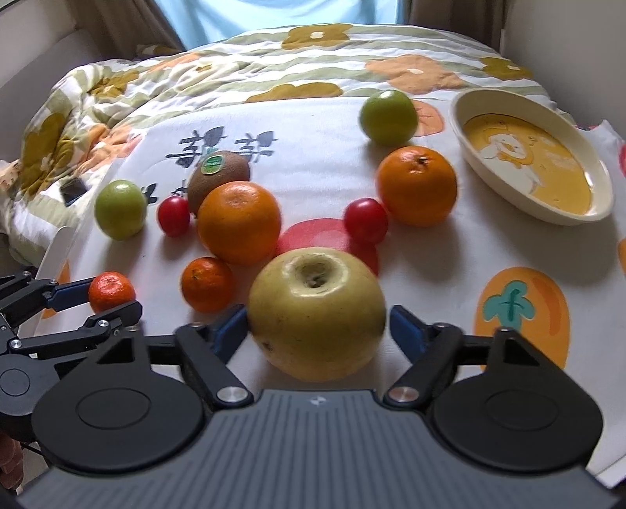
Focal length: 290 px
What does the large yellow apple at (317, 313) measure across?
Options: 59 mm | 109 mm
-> 59 mm
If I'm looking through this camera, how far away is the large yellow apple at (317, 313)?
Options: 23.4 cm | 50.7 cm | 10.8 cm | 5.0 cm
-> 10.8 cm
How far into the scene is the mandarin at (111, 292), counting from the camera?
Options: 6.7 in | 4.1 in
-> 6.7 in
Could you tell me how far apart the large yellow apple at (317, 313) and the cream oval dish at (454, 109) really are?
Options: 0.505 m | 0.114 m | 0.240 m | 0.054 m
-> 0.240 m
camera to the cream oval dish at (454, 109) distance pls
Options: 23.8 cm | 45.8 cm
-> 23.8 cm
